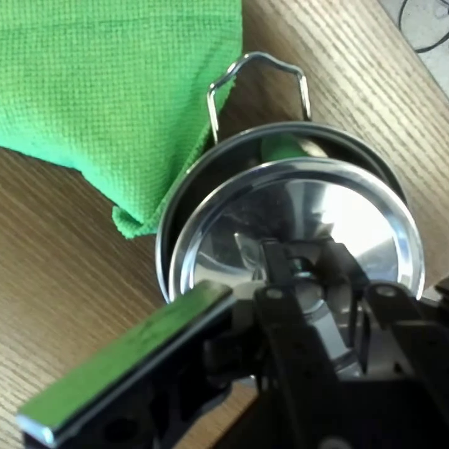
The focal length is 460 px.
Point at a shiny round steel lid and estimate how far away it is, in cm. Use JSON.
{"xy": [299, 198], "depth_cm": 16.4}
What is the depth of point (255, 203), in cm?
16.5
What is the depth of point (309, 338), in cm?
10.3
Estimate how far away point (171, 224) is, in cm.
17.1
